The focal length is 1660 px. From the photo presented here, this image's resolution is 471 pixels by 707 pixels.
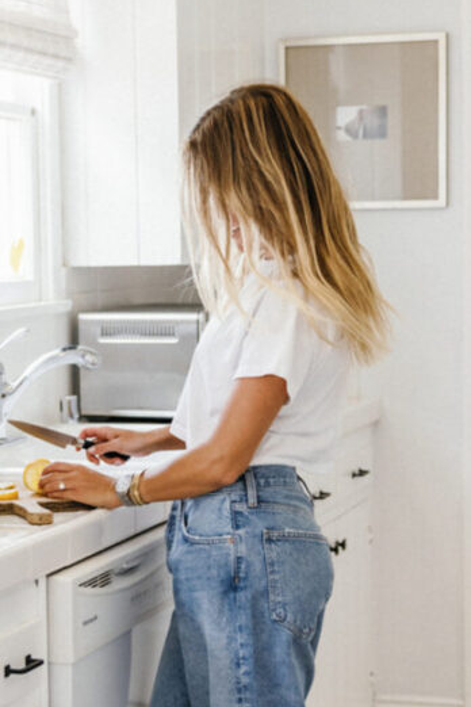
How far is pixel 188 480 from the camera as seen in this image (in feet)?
8.41

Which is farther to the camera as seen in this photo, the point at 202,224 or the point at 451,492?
the point at 451,492

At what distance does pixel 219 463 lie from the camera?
2.54m

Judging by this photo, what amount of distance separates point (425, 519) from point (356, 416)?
0.55 meters

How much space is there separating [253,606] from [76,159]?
170 cm

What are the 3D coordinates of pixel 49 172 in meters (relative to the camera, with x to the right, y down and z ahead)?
(-0.45, -0.43, 3.97)

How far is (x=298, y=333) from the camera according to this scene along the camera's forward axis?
2588 mm

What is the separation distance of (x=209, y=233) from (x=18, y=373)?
1191 millimetres

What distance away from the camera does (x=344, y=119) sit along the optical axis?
15.0 feet

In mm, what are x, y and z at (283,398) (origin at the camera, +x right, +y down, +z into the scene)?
(75, 71, 2588)

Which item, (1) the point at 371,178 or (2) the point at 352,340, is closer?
(2) the point at 352,340

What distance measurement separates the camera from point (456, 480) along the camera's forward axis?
14.9 feet

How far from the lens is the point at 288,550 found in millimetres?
2626

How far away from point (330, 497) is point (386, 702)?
930mm

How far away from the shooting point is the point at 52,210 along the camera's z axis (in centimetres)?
399

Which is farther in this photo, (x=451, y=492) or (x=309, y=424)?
(x=451, y=492)

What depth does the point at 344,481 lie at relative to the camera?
4.14 m

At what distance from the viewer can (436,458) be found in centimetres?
456

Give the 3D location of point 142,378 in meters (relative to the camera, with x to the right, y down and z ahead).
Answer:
(-0.22, 0.06, 3.88)

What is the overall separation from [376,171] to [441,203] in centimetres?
20

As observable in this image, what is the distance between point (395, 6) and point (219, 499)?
2275 mm
